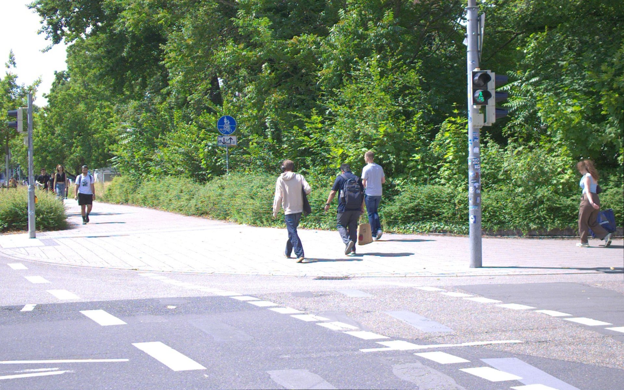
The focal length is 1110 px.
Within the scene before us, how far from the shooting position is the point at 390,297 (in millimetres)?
13252

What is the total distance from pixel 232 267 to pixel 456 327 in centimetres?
846

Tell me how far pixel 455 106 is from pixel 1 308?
1759 cm

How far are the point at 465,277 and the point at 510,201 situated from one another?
6899mm

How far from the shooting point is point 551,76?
28061mm

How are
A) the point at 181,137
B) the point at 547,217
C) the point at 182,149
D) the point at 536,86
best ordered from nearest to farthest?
1. the point at 547,217
2. the point at 536,86
3. the point at 181,137
4. the point at 182,149

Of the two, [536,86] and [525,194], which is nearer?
[525,194]

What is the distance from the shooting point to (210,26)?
33506 mm

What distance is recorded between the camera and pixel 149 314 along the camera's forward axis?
12.0 metres

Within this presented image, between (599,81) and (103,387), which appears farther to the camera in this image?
(599,81)

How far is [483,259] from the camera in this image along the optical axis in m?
17.9

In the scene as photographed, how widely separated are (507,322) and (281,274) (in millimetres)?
6919

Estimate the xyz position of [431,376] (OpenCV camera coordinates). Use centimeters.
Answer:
(89, 134, 814)

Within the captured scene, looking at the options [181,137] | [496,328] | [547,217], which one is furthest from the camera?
[181,137]

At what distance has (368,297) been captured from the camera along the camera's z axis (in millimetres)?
13341

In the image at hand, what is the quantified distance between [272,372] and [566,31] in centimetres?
2056

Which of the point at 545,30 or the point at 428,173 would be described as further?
the point at 545,30

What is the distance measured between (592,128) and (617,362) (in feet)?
50.6

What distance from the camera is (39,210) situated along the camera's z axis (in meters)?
27.0

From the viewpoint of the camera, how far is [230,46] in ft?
115

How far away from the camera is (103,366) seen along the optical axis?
862 cm

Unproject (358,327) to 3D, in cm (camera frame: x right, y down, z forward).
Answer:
(47, 129, 1067)

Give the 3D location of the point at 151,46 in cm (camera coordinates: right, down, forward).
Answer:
(-735, -664, 5154)
